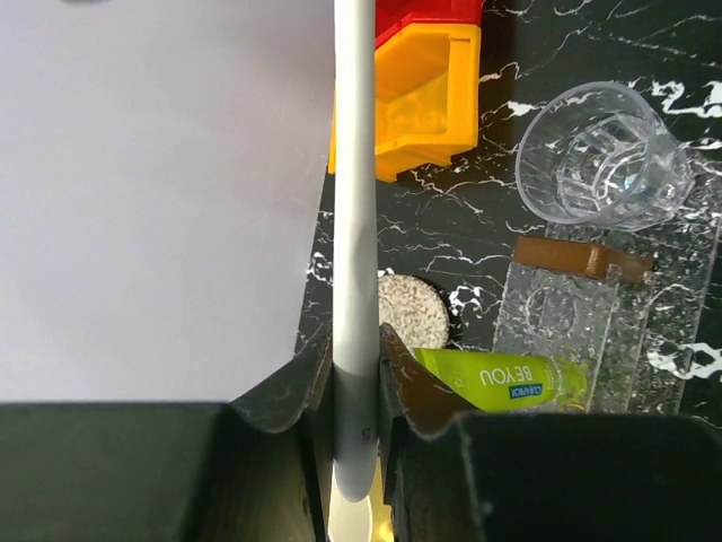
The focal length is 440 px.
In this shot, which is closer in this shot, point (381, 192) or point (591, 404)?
point (591, 404)

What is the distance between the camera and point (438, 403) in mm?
79

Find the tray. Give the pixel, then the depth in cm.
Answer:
(666, 328), 29.1 cm

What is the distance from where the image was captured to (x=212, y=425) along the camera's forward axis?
0.110ft

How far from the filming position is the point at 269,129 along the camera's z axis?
2.064ft

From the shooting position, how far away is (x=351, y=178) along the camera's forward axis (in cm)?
10.8

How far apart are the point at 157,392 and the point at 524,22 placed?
2.076 feet

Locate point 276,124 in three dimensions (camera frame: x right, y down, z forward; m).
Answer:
(-0.124, -0.217, 0.634)

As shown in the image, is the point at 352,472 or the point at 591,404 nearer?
the point at 352,472

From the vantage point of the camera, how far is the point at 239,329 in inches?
26.21

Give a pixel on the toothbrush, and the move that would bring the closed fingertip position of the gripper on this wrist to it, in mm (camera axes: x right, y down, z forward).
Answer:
(352,226), offset (-1, -31, -44)

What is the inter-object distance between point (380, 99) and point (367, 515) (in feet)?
1.528

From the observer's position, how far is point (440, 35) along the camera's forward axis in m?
0.424

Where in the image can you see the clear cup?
[598,158]

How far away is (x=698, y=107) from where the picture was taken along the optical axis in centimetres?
29.0

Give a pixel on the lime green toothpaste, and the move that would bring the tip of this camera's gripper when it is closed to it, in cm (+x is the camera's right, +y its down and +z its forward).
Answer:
(496, 378), offset (8.2, 4.2, 11.2)

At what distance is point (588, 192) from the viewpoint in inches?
12.78

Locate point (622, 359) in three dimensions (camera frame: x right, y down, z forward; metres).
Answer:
(0.183, 0.060, 0.307)

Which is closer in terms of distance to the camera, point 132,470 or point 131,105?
point 132,470

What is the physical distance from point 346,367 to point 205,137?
559 millimetres

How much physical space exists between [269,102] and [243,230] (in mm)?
186
